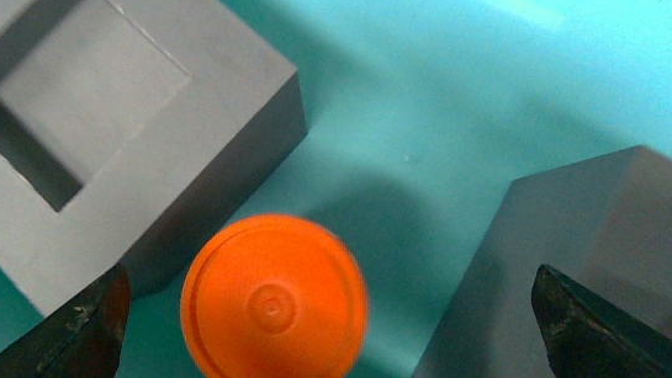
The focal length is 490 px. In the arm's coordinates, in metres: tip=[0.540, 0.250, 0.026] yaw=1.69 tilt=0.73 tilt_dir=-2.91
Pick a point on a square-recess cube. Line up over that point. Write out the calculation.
Square-recess cube: at (84, 106)
Going straight down, the gripper lands at: (320, 276)
Error right in the picture ≈ -0.069 m
Error up in the picture ≈ 0.048 m
Picture right, in the arm's axes = (cos(yaw), sin(yaw)) = (cos(1.69), sin(1.69)) = (-0.119, 0.993)
Picture up, in the arm's axes = (-sin(yaw), cos(yaw)) = (-0.993, -0.119)
Move = error right · picture right + error up · picture up = -0.069 · (-0.119, 0.993) + 0.048 · (-0.993, -0.119) = (-0.039, -0.074) m
Target = tip + move = (0.540, 0.250) + (-0.039, -0.074) = (0.501, 0.176) m
Distance to move = √((-0.039)² + (-0.074)²) = 0.084 m
Lined up to begin with (within 0.02 m)? 0.084 ≥ 0.02, so no
